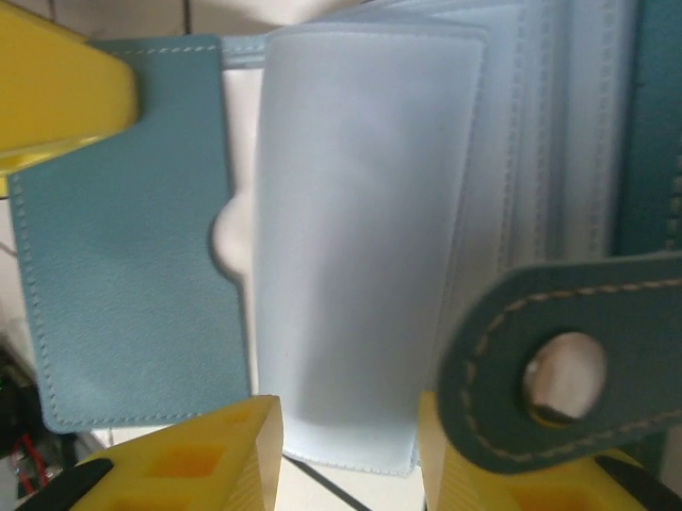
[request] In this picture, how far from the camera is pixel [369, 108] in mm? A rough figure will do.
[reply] 82 mm
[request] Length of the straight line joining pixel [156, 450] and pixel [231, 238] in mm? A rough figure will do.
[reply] 63 mm
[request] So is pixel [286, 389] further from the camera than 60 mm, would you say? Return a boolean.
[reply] True
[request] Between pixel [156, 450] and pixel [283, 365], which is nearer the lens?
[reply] Pixel [156, 450]
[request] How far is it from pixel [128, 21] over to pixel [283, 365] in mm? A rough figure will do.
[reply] 132 mm
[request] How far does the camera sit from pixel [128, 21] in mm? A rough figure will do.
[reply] 146 mm
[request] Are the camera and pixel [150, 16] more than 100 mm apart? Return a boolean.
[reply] True
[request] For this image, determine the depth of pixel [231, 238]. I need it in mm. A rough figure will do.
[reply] 118 mm
